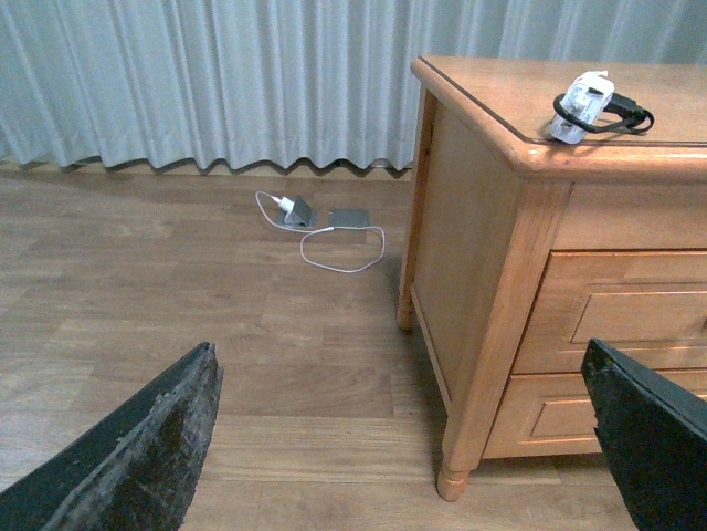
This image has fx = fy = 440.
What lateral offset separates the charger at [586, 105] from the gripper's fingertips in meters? 0.143 to the right
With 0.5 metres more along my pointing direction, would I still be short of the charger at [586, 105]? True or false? False
